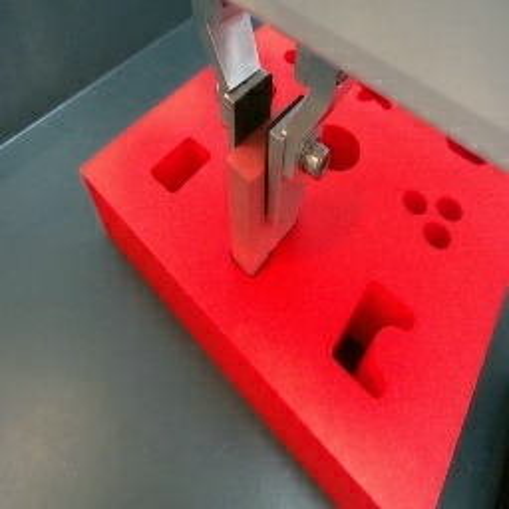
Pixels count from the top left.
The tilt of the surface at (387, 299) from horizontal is 85°.
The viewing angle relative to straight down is 36°.
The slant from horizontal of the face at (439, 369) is 1°.
